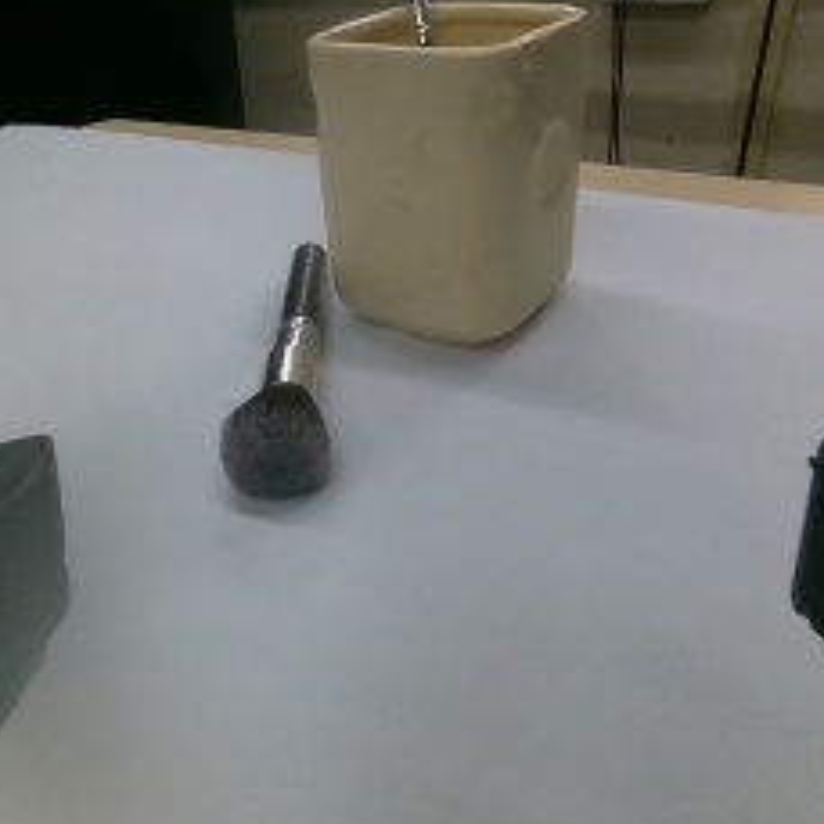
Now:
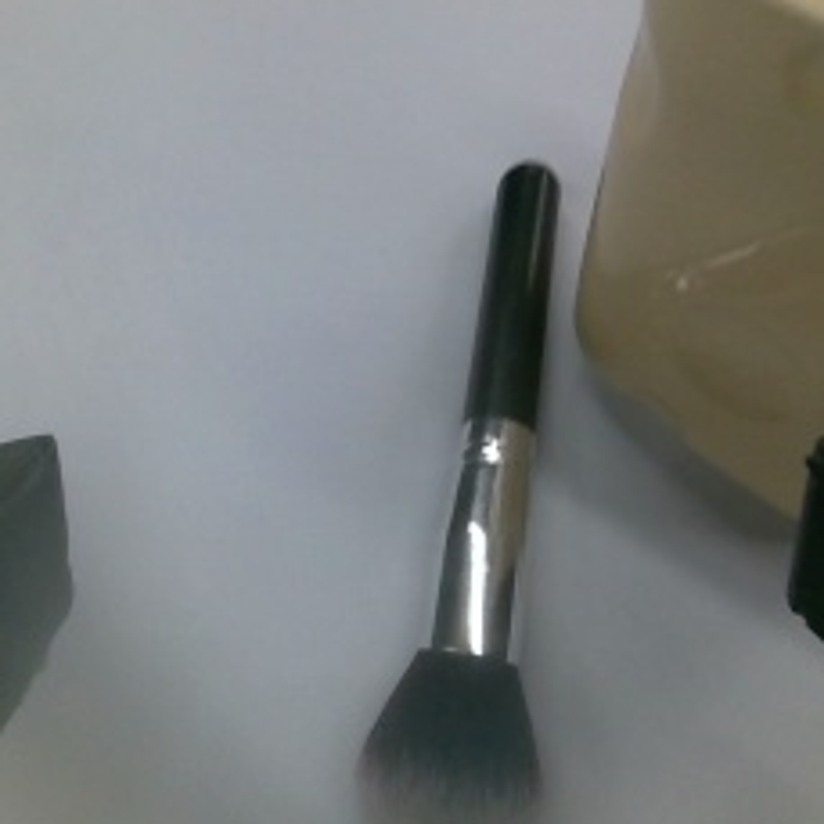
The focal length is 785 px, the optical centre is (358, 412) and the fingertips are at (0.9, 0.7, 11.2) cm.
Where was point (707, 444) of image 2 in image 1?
[410, 314]
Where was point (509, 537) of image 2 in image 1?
[306, 352]
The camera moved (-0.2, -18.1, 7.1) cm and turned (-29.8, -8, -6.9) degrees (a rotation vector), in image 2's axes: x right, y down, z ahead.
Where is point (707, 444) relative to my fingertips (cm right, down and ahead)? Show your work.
Same point in image 1: (410, 314)
Lens distortion: small
Without the rotation = (410, 314) rotated by (29.8, 8, 6.9) degrees = (595, -168)
Disparity in y = -168 - 444 = -612 px
Pixels from centre = -168 - 412 = -580 px
Depth = (focal length · move down - pixels from centre · move ahead) / disparity = (785 · (-18.1) - (-580) · 7.1) / (-612) = (-14208.5 - (-4118)) / (-612) = -10090.5 / (-612) = 16.5 cm
Right of the camera = (x - centre x) · depth / focal length = (707 - 358) · 16.5 / 785 = 7.3 cm
Down from the camera = (y - centre y) · depth / focal length = (444 - 412) · 16.5 / 785 = 0.7 cm
From the fingertips = (right, down, depth) - fingertips = (7.3, 0.7, 16.5) - (0.9, 0.7, 11.2) = (6.4, 0.0, 5.3) cm
Would the fingertips close on that exact spot? no
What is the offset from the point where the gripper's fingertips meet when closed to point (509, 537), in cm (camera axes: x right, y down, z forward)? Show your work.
Same point in image 1: (306, 352)
Lens distortion: small
Without the rotation = (306, 352) rotated by (29.8, 8, 6.9) degrees = (457, -121)
Disparity in y = -121 - 537 = -658 px
Pixels from centre = -121 - 412 = -533 px
Depth = (focal length · move down - pixels from centre · move ahead) / disparity = (785 · (-18.1) - (-533) · 7.1) / (-658) = (-14208.5 - (-3784.3)) / (-658) = -10424.2 / (-658) = 15.8 cm
Right of the camera = (x - centre x) · depth / focal length = (509 - 358) · 15.8 / 785 = 3.0 cm
Down from the camera = (y - centre y) · depth / focal length = (537 - 412) · 15.8 / 785 = 2.5 cm
From the fingertips = (right, down, depth) - fingertips = (3.0, 2.5, 15.8) - (0.9, 0.7, 11.2) = (2.1, 1.8, 4.6) cm
Would the fingertips close on that exact spot? no
